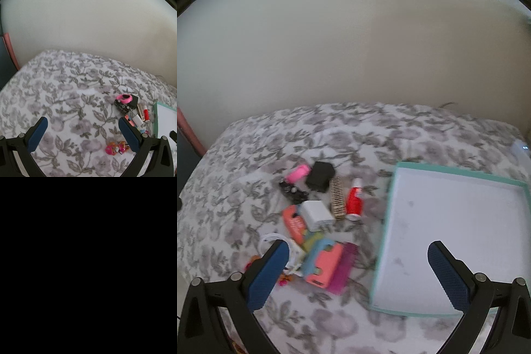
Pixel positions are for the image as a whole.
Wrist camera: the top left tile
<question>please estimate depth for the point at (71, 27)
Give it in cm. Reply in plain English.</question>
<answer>From the viewpoint of this photo, the point at (71, 27) is 48.3 centimetres away.</answer>
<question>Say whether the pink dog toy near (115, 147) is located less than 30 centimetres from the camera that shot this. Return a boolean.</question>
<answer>true</answer>
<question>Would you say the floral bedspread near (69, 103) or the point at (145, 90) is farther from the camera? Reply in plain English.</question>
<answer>Comparing the floral bedspread near (69, 103) with the point at (145, 90), the object at greater depth is the point at (145, 90).</answer>
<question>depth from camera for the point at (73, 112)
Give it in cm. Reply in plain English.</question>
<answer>Measured from the camera, the point at (73, 112) is 29.3 centimetres away.</answer>
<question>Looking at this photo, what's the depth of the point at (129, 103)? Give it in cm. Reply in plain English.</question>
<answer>From the viewpoint of this photo, the point at (129, 103) is 30.3 centimetres away.</answer>
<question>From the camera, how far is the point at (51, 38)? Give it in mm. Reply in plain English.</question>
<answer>In this image, the depth of the point at (51, 38) is roughly 583 millimetres.</answer>
